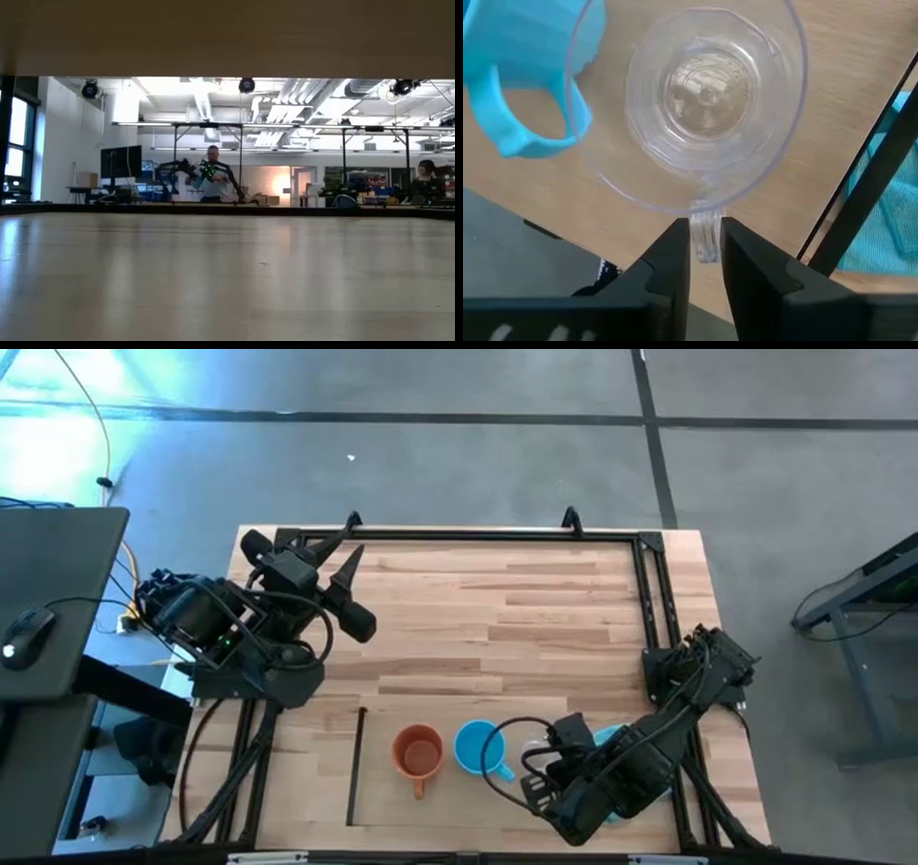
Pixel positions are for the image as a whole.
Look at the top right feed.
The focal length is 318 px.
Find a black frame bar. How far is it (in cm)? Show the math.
Location: (888, 167)
Endpoints: (890, 129), (913, 144)
Span in the image = sqrt((913 - 890)^2 + (144 - 129)^2) = 27 px
Actual span ≈ 1.1 cm
Depth = focal length * actual span / span in the image = 318 * 1.1 / 27 = 13.0 cm
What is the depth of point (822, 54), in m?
0.15
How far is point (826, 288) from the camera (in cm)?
6.1
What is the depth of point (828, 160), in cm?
16.2
